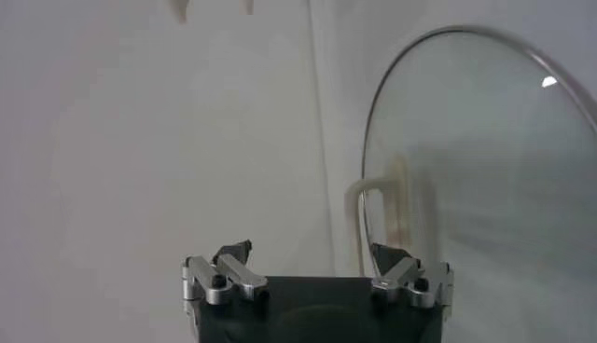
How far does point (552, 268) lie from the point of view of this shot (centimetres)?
15.9 cm
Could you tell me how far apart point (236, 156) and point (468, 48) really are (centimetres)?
44.6 cm
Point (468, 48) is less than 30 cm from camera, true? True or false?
true
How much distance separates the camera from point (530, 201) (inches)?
6.5 in
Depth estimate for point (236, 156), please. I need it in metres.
0.575 m
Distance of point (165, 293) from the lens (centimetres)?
56.9 cm
